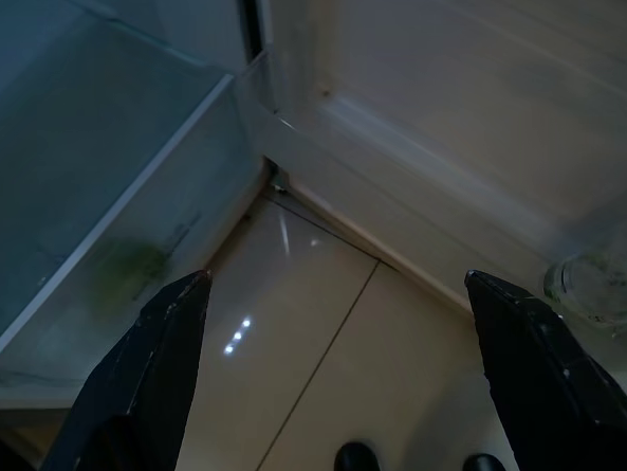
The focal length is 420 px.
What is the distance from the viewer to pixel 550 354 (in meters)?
0.07

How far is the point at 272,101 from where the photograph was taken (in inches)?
16.94

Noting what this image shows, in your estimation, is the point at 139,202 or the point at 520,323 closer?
the point at 520,323

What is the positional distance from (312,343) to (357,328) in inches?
3.18

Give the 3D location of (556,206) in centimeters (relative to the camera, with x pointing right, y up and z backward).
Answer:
(23.4, 2.7, -40.7)

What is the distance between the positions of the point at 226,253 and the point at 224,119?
0.926 feet

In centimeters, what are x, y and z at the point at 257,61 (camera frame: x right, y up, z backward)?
(-5.1, 15.7, -38.2)

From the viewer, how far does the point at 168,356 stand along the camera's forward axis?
7.8cm

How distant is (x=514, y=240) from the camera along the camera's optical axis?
42.8cm

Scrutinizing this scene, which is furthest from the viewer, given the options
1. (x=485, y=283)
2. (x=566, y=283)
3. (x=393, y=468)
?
(x=393, y=468)

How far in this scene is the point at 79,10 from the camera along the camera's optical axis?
57.9cm

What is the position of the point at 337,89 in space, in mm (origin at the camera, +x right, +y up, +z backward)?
(27, 161, -466)

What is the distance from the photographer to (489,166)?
0.42m

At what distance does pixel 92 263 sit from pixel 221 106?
0.24 m

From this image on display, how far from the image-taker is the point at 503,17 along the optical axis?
11.62 inches

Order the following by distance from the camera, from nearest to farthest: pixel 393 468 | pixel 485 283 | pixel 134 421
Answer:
pixel 134 421, pixel 485 283, pixel 393 468

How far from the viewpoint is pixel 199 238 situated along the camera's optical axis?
69.8 cm

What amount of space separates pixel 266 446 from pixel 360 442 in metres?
0.15

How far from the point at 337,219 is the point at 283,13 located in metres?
0.44

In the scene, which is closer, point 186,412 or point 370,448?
point 186,412

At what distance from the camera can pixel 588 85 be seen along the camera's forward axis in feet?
0.97

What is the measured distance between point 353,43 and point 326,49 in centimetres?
3.2

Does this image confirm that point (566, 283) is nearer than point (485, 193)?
Yes
